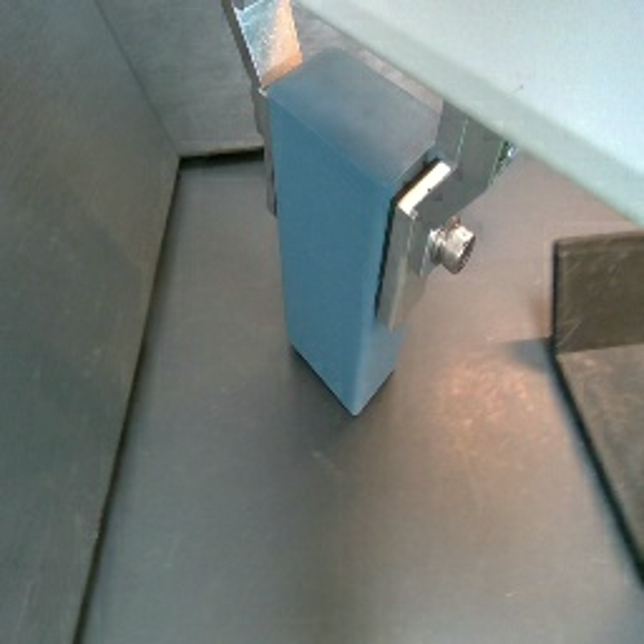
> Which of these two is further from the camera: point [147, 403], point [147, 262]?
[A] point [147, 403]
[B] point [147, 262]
B
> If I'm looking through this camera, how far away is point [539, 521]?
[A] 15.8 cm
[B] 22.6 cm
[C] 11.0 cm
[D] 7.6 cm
A
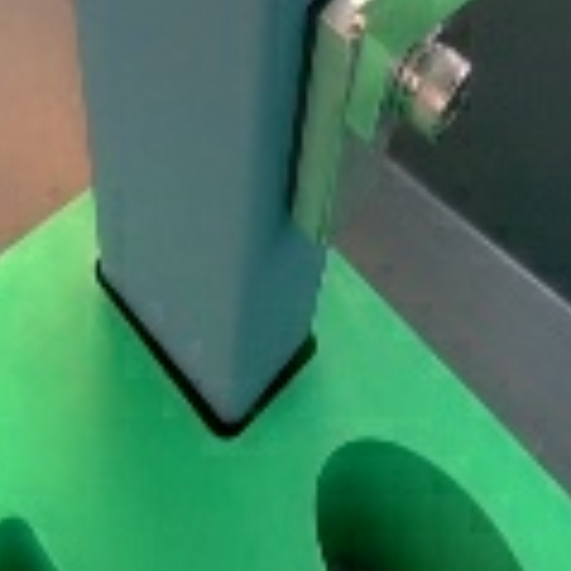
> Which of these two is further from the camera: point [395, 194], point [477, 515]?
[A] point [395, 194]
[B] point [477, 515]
A
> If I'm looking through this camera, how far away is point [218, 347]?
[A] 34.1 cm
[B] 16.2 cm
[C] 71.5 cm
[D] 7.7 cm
B
